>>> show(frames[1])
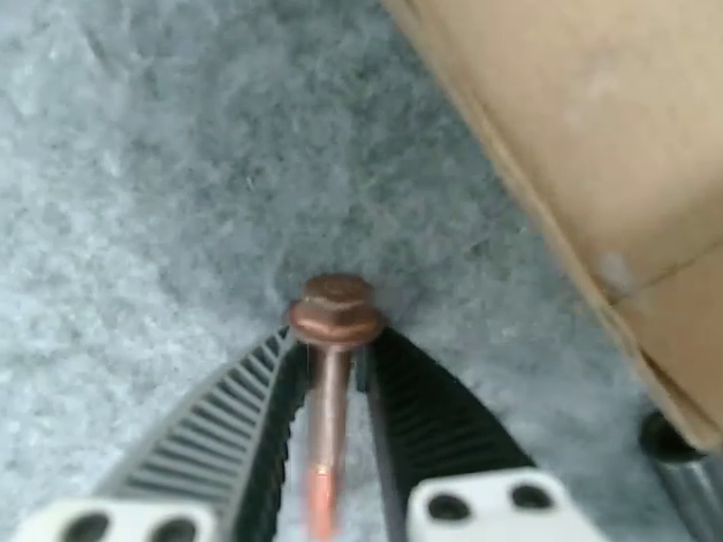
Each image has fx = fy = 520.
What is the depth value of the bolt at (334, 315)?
About 4 inches
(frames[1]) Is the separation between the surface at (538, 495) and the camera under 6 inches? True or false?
True
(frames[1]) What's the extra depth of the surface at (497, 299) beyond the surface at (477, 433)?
About 1 inch
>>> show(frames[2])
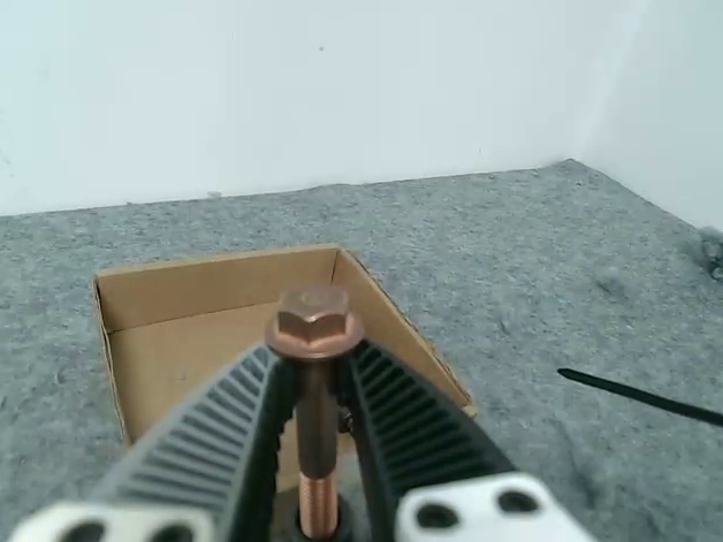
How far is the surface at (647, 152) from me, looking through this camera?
About 25 inches
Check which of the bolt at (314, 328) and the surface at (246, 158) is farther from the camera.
The surface at (246, 158)
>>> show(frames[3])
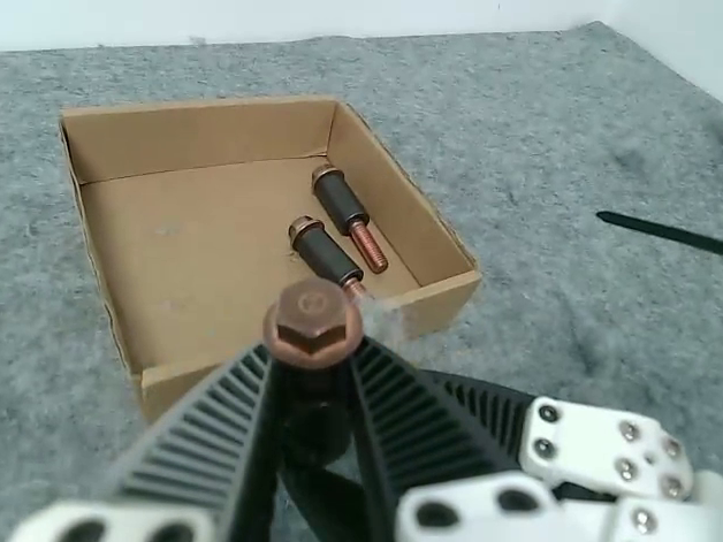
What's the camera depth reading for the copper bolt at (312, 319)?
About 4 inches
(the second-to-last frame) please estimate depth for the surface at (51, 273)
About 13 inches
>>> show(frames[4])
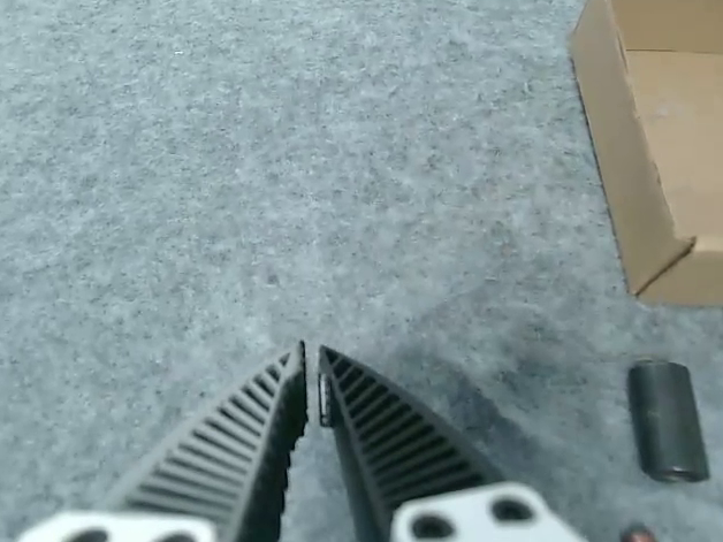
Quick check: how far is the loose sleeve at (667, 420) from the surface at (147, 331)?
About 7 inches
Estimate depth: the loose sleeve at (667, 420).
About 6 inches
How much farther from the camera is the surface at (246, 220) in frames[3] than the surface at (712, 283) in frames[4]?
4 inches
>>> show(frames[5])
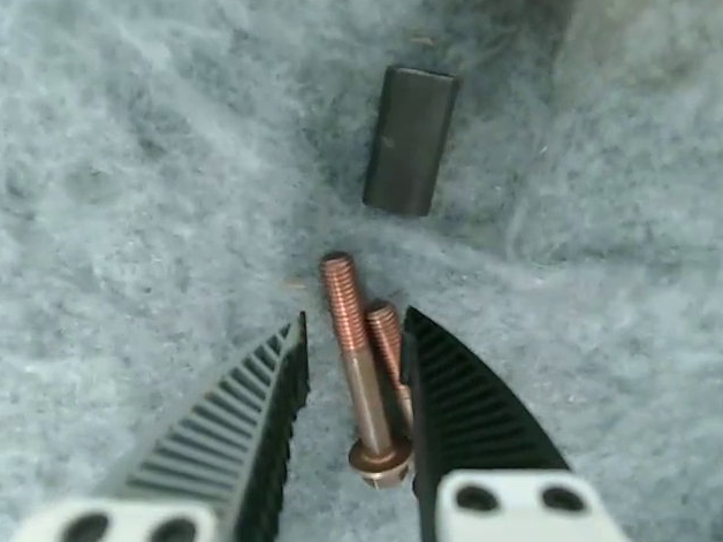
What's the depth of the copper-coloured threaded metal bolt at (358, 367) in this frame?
About 6 inches
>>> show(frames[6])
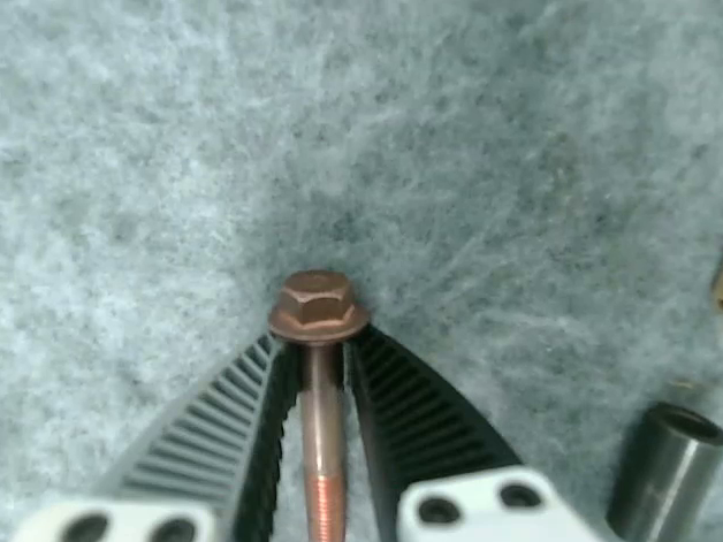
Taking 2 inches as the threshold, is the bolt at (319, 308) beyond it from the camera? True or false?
True
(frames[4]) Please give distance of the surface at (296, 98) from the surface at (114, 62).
About 4 inches
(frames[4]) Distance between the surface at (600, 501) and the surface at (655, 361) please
About 2 inches
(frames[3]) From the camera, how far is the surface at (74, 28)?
About 14 inches
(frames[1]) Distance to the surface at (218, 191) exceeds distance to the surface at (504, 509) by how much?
About 2 inches
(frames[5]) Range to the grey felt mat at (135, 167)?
About 6 inches
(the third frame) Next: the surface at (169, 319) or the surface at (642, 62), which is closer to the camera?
The surface at (169, 319)
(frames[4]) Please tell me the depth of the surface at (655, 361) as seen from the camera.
About 7 inches
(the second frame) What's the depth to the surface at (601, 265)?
About 20 inches
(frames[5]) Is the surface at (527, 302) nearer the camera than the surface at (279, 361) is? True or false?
False
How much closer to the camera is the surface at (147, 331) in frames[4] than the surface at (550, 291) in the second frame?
10 inches
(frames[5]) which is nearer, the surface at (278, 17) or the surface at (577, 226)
The surface at (278, 17)
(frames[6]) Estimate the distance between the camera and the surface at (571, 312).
About 5 inches
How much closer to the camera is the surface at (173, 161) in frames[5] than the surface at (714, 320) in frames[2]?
12 inches
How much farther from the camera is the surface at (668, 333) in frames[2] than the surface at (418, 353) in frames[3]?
7 inches
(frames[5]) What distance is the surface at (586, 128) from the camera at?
About 6 inches
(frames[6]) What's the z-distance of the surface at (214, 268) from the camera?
About 5 inches
